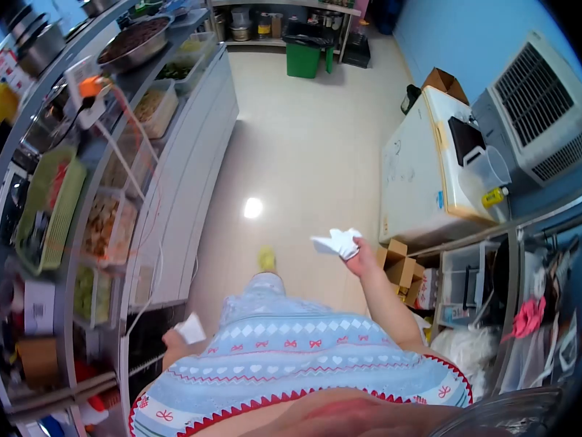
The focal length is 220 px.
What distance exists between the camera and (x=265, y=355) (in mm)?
241

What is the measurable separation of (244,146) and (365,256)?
146.8 cm

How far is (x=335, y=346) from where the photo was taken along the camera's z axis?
254 millimetres

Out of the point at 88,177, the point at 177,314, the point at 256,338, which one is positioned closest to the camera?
the point at 256,338

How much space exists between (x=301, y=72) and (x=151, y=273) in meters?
2.074

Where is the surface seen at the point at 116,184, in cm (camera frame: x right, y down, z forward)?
(-66.1, -13.4, 65.6)

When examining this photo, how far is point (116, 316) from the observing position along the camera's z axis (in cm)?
57.0

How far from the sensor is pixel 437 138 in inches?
35.01

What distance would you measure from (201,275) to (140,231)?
2.273 feet

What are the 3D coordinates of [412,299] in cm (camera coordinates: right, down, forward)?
(75.0, 48.5, 115.9)

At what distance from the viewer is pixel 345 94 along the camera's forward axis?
1.873 metres

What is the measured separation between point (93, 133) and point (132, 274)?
0.519 metres

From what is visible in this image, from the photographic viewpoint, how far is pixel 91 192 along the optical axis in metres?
0.451

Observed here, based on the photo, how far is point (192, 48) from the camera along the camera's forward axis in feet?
2.765

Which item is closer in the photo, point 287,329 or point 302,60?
point 287,329

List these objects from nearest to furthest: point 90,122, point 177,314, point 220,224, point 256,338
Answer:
1. point 256,338
2. point 90,122
3. point 177,314
4. point 220,224

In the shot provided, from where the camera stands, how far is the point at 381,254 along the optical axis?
46.45 inches

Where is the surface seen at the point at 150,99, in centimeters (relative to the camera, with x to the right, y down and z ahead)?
(-57.2, -49.8, 69.3)

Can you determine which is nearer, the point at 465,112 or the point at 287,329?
the point at 287,329

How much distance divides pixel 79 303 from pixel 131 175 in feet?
1.735

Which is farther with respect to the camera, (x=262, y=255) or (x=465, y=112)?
(x=262, y=255)

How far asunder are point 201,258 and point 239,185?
1.959ft

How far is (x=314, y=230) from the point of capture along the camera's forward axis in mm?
1673
